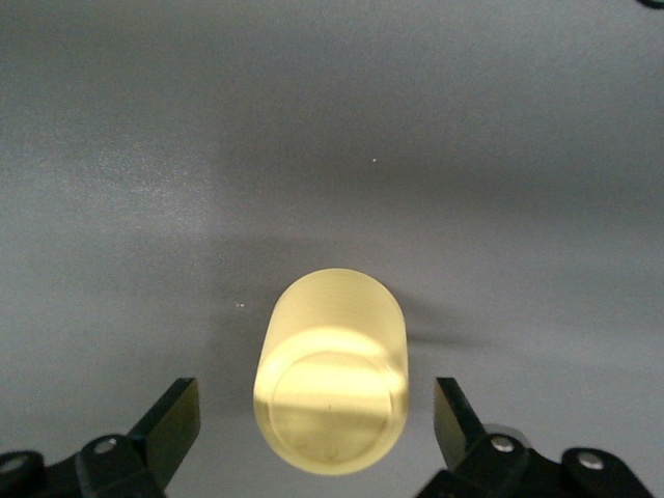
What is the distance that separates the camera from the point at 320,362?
0.463 ft

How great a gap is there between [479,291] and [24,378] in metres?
0.266

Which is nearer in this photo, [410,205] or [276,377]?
[276,377]

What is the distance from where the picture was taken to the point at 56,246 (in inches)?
8.80

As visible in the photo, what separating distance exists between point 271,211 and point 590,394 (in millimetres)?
206

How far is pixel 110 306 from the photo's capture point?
0.226 meters

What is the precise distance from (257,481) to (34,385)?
0.466 ft

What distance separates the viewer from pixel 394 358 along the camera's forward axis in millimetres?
144

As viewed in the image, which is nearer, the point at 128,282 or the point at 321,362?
the point at 321,362

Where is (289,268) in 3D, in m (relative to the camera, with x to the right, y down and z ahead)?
(-0.025, 0.010, 0.221)

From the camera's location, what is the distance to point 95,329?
228 millimetres

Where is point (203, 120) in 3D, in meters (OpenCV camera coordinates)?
(-0.070, -0.070, 0.215)

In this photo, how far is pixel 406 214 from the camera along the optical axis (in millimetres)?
217

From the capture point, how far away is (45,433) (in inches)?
9.24

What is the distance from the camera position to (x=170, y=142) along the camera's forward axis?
216mm

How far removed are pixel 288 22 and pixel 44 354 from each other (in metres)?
0.231

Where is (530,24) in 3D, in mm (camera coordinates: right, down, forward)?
(101, -117, 206)

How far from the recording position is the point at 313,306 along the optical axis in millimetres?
168

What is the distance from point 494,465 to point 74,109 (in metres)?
0.252

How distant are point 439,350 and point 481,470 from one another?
132 millimetres

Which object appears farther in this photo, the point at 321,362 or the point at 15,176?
the point at 15,176
